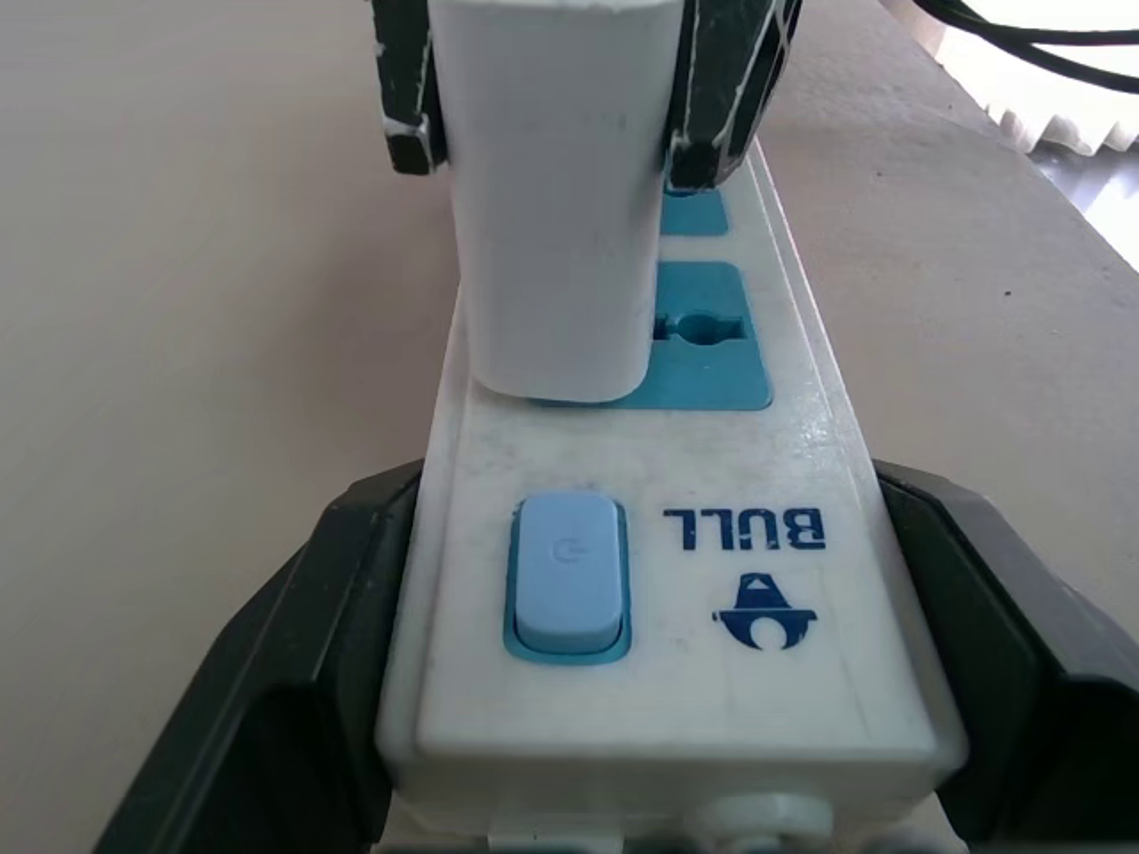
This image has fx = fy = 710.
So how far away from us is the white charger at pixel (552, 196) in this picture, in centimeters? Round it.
7 cm.
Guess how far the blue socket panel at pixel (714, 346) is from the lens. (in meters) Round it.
0.11 m.
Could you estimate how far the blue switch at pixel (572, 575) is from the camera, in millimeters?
76 mm.
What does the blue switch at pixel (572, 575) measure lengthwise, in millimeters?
20 mm.
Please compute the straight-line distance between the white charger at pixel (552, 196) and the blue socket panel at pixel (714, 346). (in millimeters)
44 mm.
